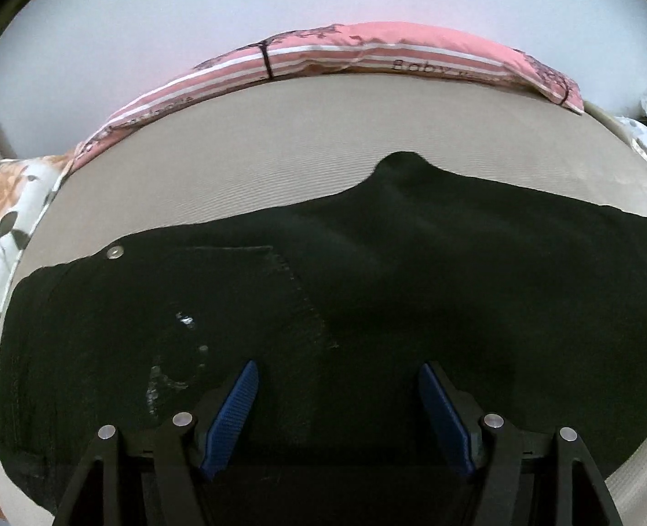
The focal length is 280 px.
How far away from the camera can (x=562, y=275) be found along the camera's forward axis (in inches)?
5.14

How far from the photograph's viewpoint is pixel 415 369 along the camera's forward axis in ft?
0.358

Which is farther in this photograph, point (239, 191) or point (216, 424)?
point (239, 191)

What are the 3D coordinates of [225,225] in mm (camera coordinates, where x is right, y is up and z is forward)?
(-54, 21, 148)

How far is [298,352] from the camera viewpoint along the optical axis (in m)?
0.114

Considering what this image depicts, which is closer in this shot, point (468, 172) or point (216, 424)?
point (216, 424)

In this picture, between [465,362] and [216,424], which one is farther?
[465,362]

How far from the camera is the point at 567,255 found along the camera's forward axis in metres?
0.139

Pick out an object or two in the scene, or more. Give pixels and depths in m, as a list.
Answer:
- metal button [115, 252]: 0.127 m
- pink striped pillow [381, 56]: 0.330 m
- beige mattress [267, 162]: 0.230 m

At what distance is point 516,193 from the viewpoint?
0.174 meters

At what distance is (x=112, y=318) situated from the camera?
0.353 ft

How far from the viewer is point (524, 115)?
0.298m

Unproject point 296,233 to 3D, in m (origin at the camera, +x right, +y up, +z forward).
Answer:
(-0.014, 0.015, 0.145)

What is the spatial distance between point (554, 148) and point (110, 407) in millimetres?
474

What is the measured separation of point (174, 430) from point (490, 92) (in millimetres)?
542

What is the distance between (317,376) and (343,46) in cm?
41.1

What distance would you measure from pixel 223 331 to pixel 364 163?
6.63 inches

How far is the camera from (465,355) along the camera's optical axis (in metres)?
0.110
